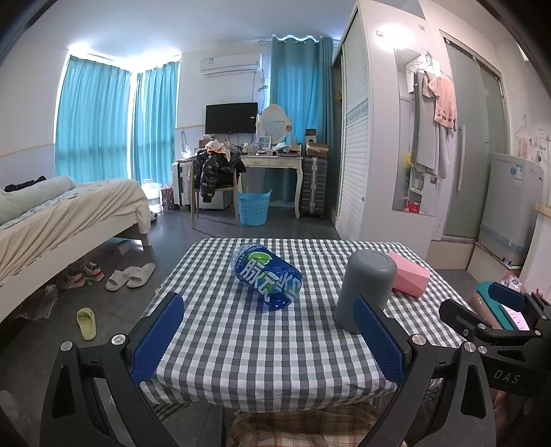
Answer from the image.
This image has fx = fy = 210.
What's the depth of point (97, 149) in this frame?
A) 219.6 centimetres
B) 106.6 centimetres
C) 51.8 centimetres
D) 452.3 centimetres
A
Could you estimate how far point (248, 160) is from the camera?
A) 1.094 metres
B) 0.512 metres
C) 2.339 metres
C
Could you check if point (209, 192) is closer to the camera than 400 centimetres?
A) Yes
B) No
A
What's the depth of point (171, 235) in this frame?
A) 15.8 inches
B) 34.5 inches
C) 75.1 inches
C
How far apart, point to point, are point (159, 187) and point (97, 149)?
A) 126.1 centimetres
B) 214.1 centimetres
A
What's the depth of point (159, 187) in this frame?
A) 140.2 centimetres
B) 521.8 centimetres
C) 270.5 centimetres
C
